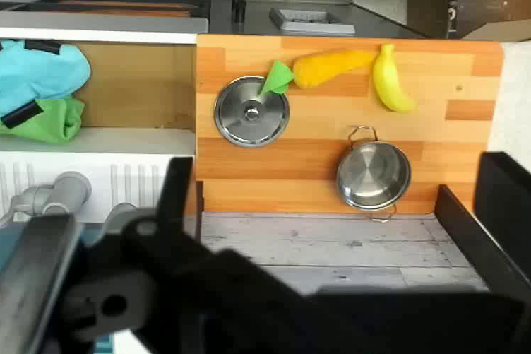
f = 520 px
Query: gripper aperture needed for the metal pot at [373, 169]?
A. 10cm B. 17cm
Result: A
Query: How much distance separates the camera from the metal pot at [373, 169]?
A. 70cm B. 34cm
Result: A
